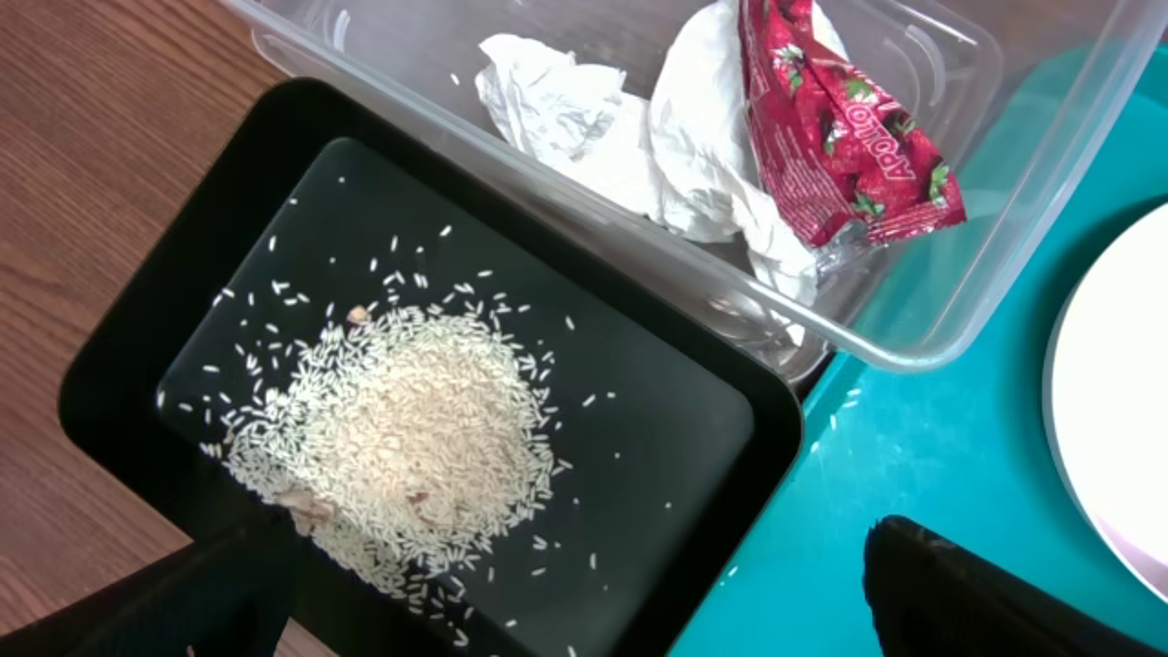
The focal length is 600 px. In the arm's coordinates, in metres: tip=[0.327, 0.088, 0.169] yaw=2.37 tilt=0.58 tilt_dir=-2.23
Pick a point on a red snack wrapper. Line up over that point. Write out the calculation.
Red snack wrapper: pixel (853, 165)
Where the gripper would land: (609, 453)
Offset right in the picture ≈ 0.088 m
Offset up in the picture ≈ 0.106 m
Picture right, in the arm's axes = (cos(yaw), sin(yaw)) = (cos(2.37), sin(2.37)) = (-0.717, 0.697)
Picture up, in the arm's axes = (-sin(yaw), cos(yaw)) = (-0.697, -0.717)
Move = offset right · picture right + offset up · picture up = 0.088 · (-0.717, 0.697) + 0.106 · (-0.697, -0.717) = (-0.137, -0.015) m
Goal = tip + move = (0.327, 0.088) + (-0.137, -0.015) = (0.190, 0.073) m
Distance to move = √((-0.137)² + (-0.015)²) = 0.138 m
Lined up to begin with (within 0.02 m)? 0.138 ≥ 0.02, so no
